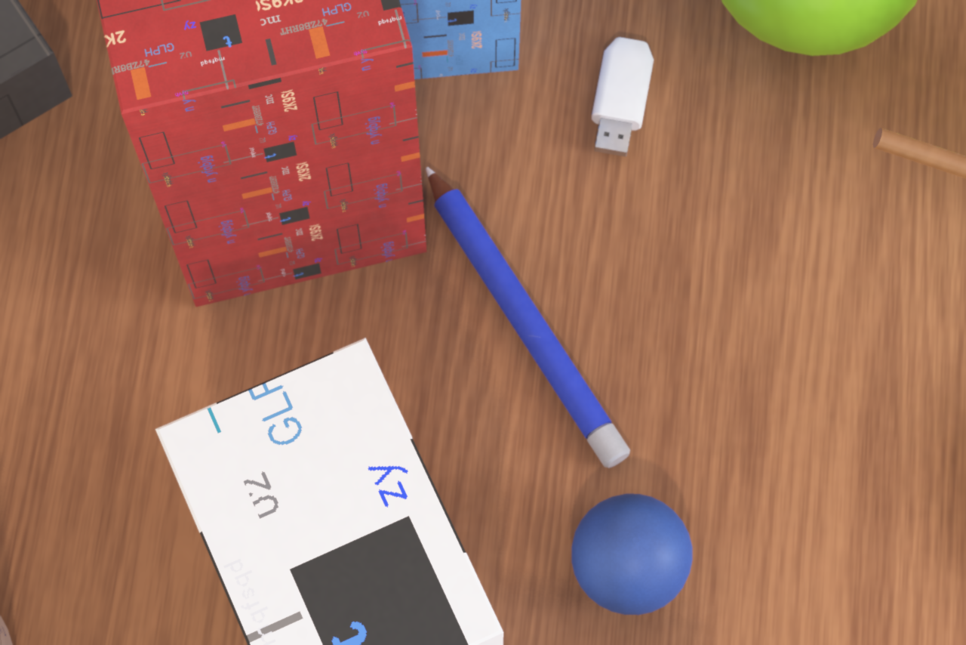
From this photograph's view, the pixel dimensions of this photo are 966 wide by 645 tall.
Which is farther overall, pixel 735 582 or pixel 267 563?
pixel 735 582

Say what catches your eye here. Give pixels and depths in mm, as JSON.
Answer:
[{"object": "box", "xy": [272, 134], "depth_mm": 640}, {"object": "ball", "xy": [632, 553], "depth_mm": 688}]

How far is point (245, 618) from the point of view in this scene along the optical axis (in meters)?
0.569

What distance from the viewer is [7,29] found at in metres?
0.753

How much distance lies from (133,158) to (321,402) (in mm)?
223

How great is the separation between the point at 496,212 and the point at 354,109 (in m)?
0.142

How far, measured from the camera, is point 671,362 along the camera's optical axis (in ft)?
2.467

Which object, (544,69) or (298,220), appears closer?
(298,220)

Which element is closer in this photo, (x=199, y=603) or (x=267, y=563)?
(x=267, y=563)

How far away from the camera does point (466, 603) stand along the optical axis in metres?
0.570

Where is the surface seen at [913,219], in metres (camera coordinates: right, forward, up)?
(0.158, 0.770, 0.038)

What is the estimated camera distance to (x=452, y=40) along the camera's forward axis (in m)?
0.761

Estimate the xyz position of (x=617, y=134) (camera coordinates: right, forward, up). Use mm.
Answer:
(50, 774, 69)

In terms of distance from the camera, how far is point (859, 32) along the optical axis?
0.748 metres

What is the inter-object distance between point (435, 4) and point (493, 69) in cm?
5.9

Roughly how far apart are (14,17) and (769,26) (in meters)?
0.271

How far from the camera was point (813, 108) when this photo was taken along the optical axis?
785 millimetres

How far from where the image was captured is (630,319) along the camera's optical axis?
0.757 metres
